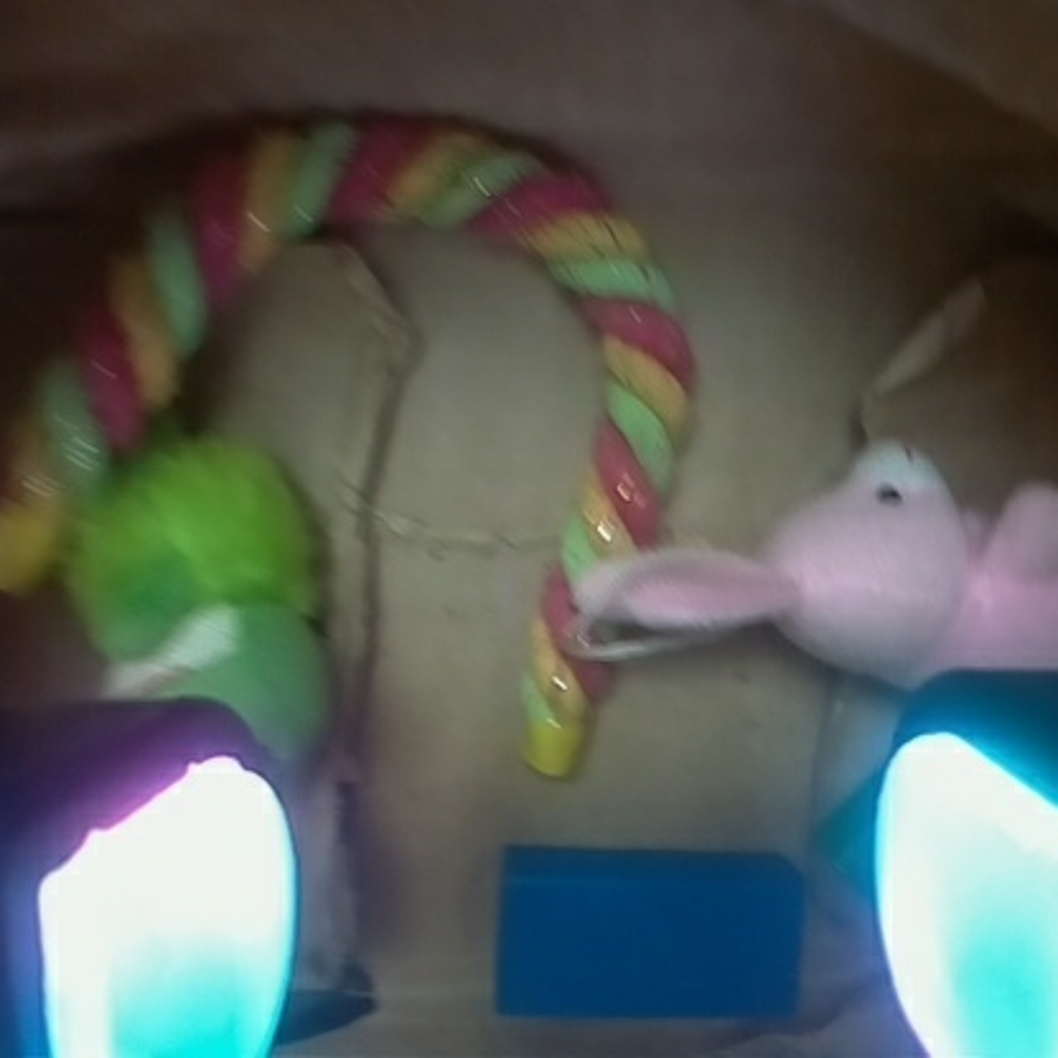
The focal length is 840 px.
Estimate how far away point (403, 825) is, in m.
0.18
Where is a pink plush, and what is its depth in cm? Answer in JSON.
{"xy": [896, 586], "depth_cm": 13.7}
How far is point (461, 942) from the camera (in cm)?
17.5
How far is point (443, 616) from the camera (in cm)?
17.9
